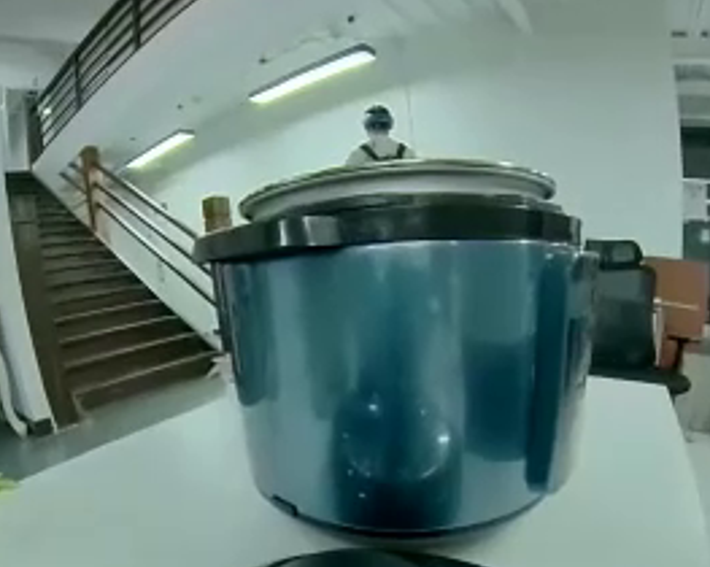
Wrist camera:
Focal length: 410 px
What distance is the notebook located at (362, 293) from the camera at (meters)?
No notebook in view
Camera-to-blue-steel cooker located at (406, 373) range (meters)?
Around 0.19 meters
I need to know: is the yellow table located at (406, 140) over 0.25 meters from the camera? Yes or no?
Can't see any yellow table
